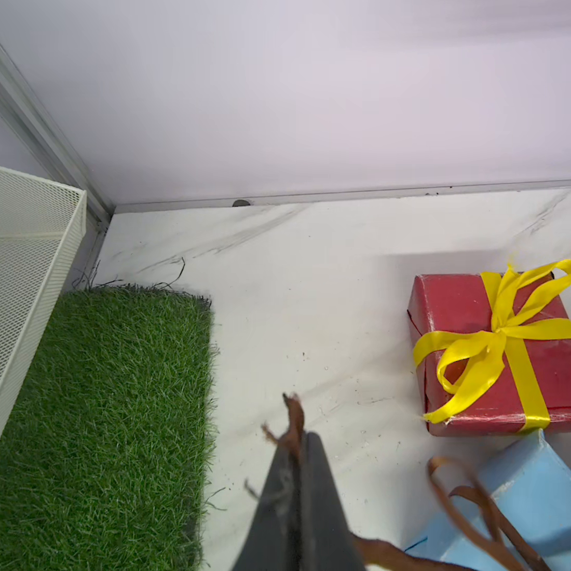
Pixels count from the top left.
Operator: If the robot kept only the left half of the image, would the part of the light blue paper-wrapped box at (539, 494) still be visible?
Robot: no
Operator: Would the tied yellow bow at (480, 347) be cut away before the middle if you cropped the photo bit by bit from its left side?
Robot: no
